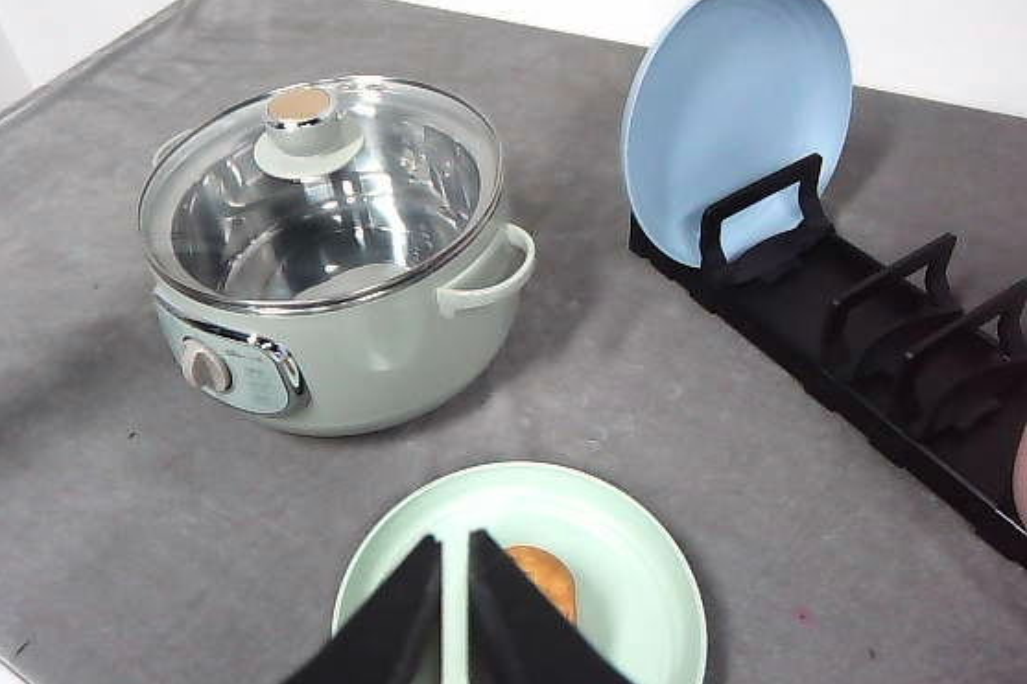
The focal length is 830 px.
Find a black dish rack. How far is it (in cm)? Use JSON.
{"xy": [885, 349], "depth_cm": 54.8}
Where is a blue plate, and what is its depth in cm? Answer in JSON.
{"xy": [742, 87], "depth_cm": 59.8}
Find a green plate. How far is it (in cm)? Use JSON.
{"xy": [640, 603], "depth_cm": 46.5}
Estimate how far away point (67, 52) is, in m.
1.47
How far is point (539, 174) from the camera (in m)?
0.75
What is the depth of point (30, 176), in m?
0.83
